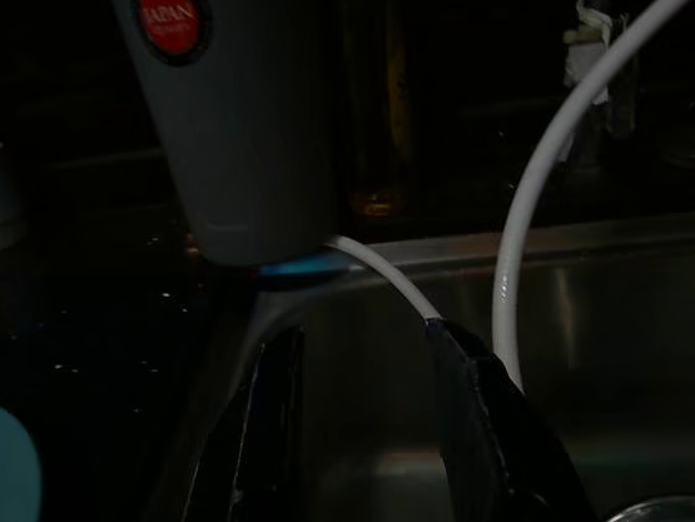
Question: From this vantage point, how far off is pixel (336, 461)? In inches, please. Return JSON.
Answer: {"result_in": 15.4}

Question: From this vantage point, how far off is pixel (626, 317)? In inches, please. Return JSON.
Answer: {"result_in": 14.6}

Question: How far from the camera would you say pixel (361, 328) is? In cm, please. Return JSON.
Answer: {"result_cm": 36.7}

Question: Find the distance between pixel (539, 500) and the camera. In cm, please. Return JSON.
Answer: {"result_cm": 6.5}

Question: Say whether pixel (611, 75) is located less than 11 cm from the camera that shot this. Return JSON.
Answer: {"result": false}

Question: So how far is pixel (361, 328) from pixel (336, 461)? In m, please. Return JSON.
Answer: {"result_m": 0.110}

